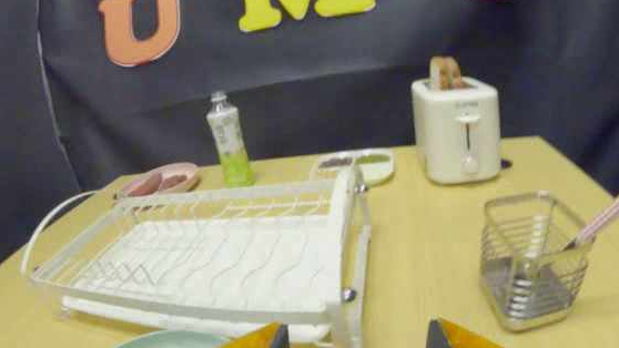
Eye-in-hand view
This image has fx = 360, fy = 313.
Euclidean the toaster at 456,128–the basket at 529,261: 33 centimeters
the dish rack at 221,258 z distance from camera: 45 centimeters
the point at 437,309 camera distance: 29 centimeters
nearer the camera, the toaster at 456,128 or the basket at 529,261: The basket
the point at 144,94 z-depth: 93 centimeters
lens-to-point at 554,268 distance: 21 centimeters
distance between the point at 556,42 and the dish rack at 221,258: 90 centimeters
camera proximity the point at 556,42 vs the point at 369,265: The point at 369,265
